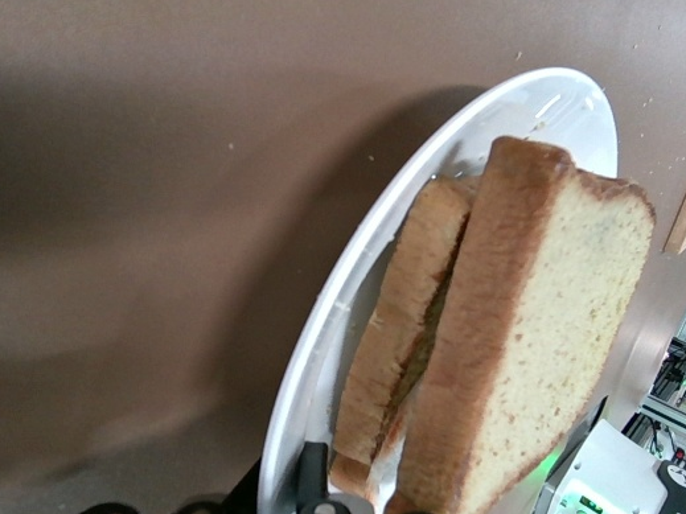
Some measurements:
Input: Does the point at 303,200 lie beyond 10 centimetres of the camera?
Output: Yes.
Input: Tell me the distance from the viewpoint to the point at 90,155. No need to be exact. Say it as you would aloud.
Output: Nine centimetres.
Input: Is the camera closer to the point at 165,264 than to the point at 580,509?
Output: Yes.
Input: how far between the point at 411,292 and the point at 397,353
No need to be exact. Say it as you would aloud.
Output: Two centimetres.
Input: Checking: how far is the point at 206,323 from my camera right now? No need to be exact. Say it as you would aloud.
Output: Thirteen centimetres.
